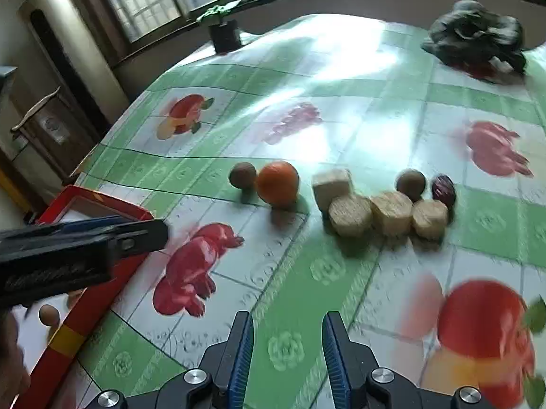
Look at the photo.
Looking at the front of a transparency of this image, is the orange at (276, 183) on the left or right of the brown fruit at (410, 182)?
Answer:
Left.
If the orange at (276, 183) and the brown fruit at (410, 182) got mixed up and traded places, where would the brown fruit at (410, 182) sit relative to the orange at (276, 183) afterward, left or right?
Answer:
Left.
